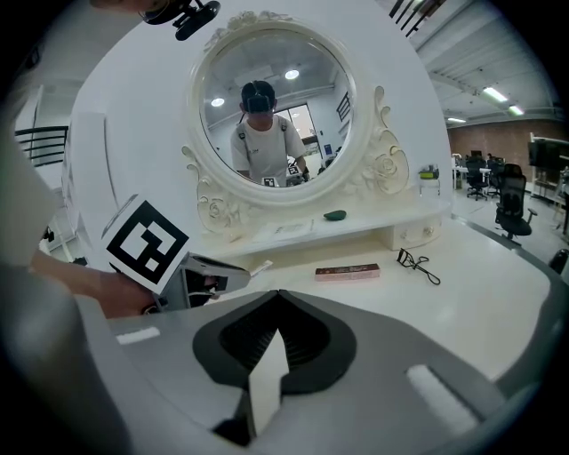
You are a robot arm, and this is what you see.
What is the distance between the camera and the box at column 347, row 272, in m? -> That's 0.239 metres.
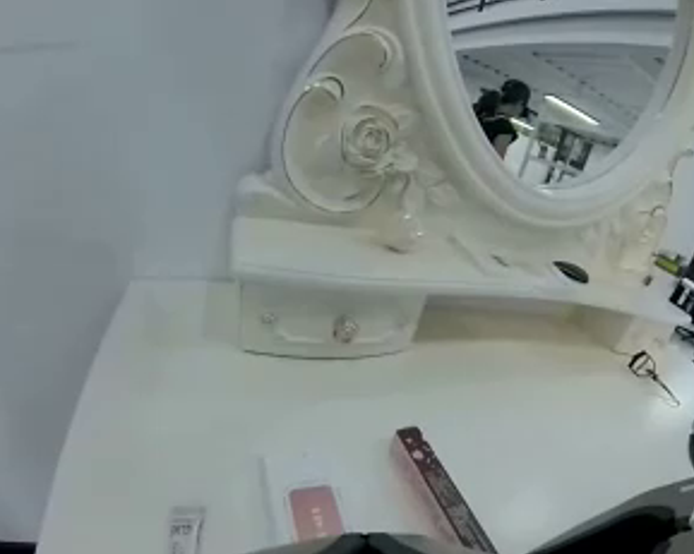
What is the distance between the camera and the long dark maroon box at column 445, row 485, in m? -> That's 0.199 metres.
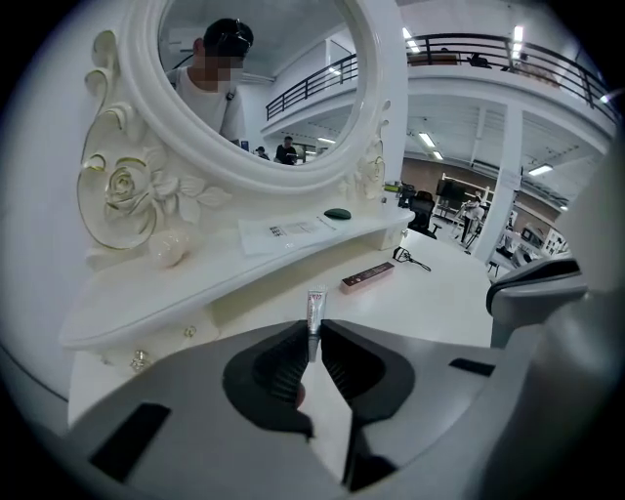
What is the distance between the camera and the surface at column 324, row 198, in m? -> That's 0.314 metres.
